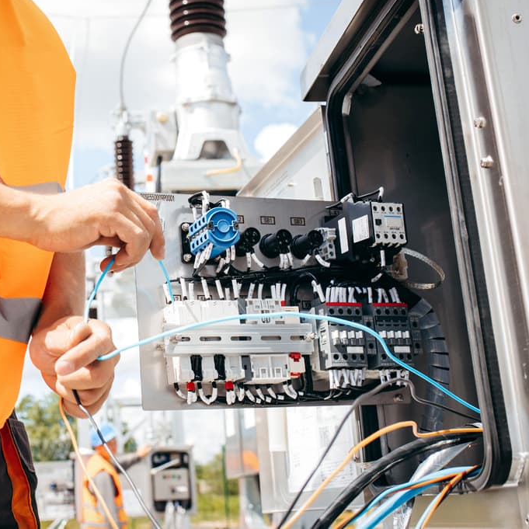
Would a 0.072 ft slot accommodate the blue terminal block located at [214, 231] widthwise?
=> No
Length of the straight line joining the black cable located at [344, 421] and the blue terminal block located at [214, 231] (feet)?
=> ~1.0 ft
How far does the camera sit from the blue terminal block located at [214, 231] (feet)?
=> ~4.3 ft
